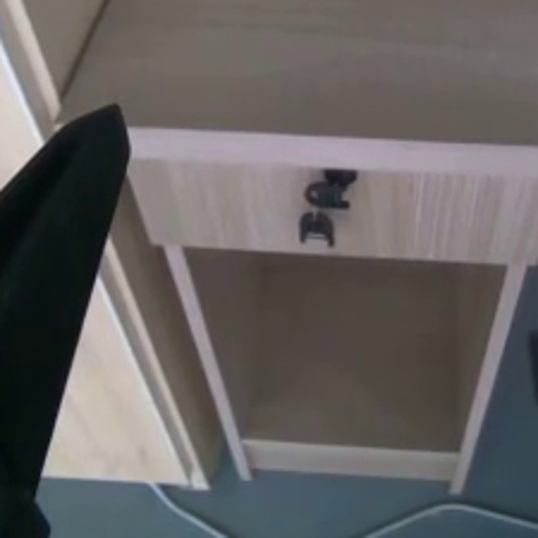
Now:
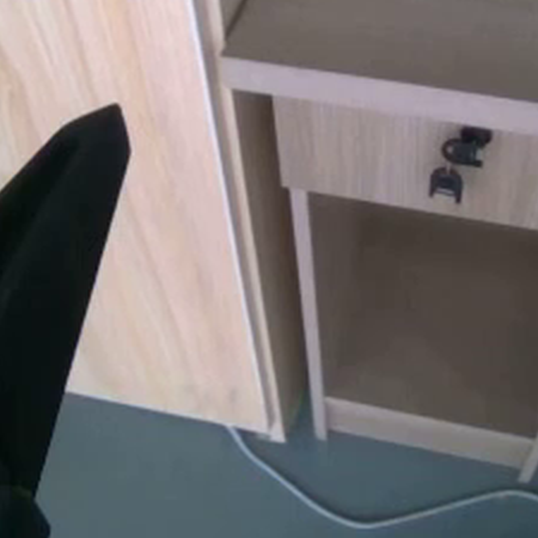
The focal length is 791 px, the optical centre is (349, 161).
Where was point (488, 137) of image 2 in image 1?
[353, 178]
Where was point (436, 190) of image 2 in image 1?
[307, 234]
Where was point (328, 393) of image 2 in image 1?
[245, 436]
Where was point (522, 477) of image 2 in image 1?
[453, 489]
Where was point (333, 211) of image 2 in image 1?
[221, 254]
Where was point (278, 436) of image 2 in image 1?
[200, 484]
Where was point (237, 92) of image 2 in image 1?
hidden
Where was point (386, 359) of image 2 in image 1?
[301, 392]
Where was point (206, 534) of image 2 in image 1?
out of view
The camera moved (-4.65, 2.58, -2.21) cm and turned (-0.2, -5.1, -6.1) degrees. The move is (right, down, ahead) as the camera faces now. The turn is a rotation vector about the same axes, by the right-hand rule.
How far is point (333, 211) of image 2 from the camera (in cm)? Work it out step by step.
In image 1: (221, 254)
Lens distortion: small
With the camera's turn undone = (221, 254) rotated by (0.2, 5.1, 6.1) degrees = (283, 240)
Shift in x = 283 − 333 = -50 px
Pixels from centre = 283 − 349 = -66 px
Depth = (focal length × move right − pixels from centre × move ahead) ÷ shift = (791 × (-4.65) − (-66) × (-2.21)) ÷ (-50) = (-3678.15 − 145.86) ÷ (-50) = -3824.01 ÷ (-50) = 76.5 cm
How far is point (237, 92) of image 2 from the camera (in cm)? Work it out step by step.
In image 1: hidden, so can't triangulate
Depth ≈ 54.3 cm
